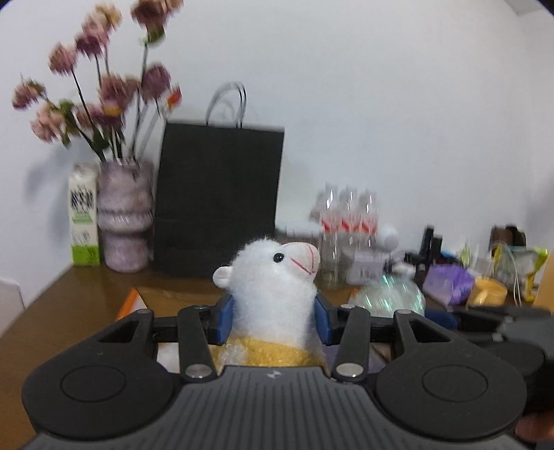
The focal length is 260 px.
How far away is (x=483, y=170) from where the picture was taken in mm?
794

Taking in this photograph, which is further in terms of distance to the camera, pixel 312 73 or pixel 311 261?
pixel 312 73

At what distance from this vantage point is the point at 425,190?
0.742m

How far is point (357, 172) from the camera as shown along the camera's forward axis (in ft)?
2.213

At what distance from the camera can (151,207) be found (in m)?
0.512

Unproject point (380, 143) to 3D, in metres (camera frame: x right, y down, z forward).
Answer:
(0.303, -0.253, 0.668)

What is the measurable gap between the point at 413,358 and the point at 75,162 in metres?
0.747

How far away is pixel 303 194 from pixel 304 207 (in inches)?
1.39

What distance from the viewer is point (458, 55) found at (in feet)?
2.111

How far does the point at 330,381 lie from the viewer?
0.181 feet

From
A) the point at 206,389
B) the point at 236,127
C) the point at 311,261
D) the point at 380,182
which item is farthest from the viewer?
the point at 380,182

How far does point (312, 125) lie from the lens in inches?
24.31

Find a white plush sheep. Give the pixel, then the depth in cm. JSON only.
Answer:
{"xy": [273, 287], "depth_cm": 13.1}

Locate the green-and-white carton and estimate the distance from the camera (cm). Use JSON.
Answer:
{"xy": [82, 217], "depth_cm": 46.1}

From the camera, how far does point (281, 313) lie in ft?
0.406

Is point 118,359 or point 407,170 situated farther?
point 407,170

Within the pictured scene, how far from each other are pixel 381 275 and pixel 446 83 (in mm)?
729

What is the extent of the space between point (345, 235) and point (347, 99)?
1.213 ft

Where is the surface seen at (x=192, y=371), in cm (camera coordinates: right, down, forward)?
(-2.2, 3.7, 5.9)
